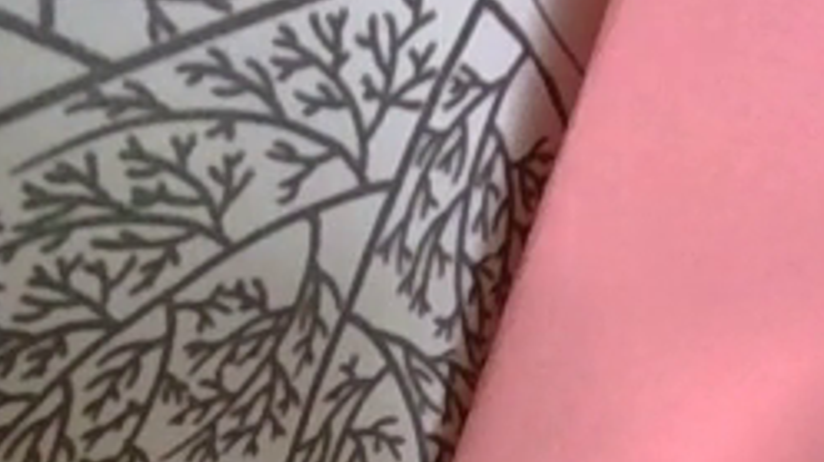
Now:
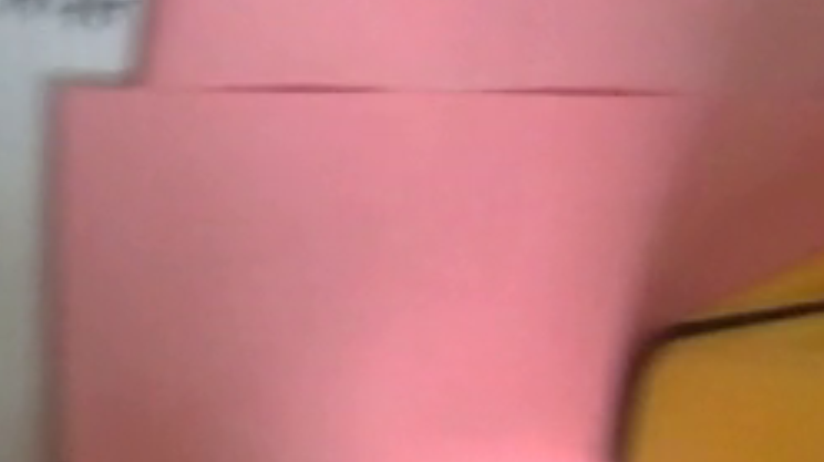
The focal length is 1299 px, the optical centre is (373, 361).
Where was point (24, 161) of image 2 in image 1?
out of view
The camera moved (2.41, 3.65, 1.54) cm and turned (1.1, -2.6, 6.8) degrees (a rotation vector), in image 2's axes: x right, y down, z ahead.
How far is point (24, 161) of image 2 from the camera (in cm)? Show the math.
Same point in image 1: out of view, so can't triangulate
Depth ≈ 7.2 cm
